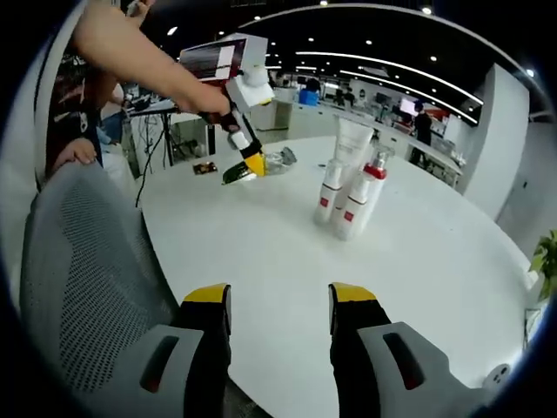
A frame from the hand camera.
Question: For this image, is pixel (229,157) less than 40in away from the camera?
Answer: Yes.

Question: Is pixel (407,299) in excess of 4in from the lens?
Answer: Yes.

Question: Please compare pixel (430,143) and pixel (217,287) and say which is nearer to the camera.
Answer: pixel (217,287)

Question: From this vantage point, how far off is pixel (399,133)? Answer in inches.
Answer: 88.3

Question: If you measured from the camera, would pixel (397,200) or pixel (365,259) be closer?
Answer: pixel (365,259)

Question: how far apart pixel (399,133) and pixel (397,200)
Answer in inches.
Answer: 101.9

